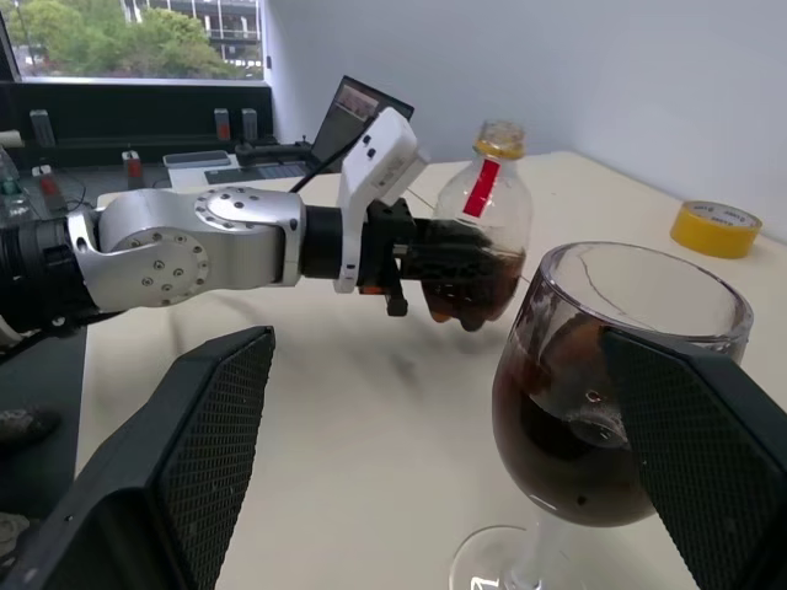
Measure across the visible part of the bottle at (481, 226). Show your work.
Physical span ~ 14.5 cm
Edges: (455, 317), (512, 123)
Span in the image = sqrt((512 - 455)**2 + (317 - 123)**2) = 202 px
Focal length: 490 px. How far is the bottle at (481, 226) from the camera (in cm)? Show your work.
Distance from the camera = focal length * physical span / span in the image = 490 * 14.5 / 202 = 35.2 cm
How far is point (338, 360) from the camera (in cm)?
35.7
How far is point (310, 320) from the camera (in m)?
0.40
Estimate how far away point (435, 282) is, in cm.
35.1
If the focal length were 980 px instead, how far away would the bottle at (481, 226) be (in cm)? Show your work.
Distance from the camera = focal length * physical span / span in the image = 980 * 14.5 / 202 = 70.3 cm
